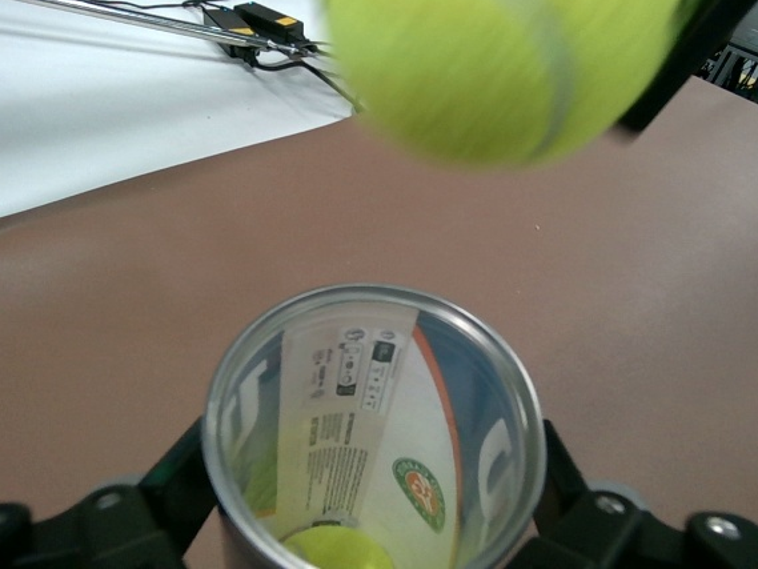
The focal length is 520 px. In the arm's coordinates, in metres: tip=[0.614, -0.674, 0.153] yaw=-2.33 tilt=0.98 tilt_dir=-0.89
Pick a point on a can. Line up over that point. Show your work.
Can: pixel (373, 416)
Spot straight below the gripper: (351, 539)
Offset right in the picture ~ -0.001 m
Offset up in the picture ~ 0.014 m
Picture right, in the arm's axes = (cos(yaw), sin(yaw)) = (cos(-2.33), sin(-2.33)) = (-0.688, -0.725)
Picture up, in the arm's axes = (-sin(yaw), cos(yaw)) = (0.725, -0.688)
Move = offset right * picture right + offset up * picture up = -0.001 * (-0.688, -0.725) + 0.014 * (0.725, -0.688) = (0.011, -0.009) m
New position = tip + move = (0.614, -0.674) + (0.011, -0.009) = (0.625, -0.683) m
Length of the move = sqrt(0.011**2 + (-0.009)**2) = 0.014 m
Lined up before the move (within 0.02 m)? 0.014 < 0.02, so yes
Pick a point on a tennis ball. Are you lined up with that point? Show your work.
Tennis ball: pixel (492, 45)
Spot straight below the gripper: (351, 539)
Offset right in the picture ~ 0.008 m
Offset up in the picture ~ 0.038 m
Picture right, in the arm's axes = (cos(yaw), sin(yaw)) = (cos(-2.33), sin(-2.33)) = (-0.688, -0.725)
Picture up, in the arm's axes = (-sin(yaw), cos(yaw)) = (0.725, -0.688)
Move = offset right * picture right + offset up * picture up = 0.008 * (-0.688, -0.725) + 0.038 * (0.725, -0.688) = (0.022, -0.032) m
New position = tip + move = (0.614, -0.674) + (0.022, -0.032) = (0.636, -0.706) m
Length of the move = sqrt(0.022**2 + (-0.032)**2) = 0.039 m
Lined up (within 0.02 m)? 0.039 >= 0.02, so no
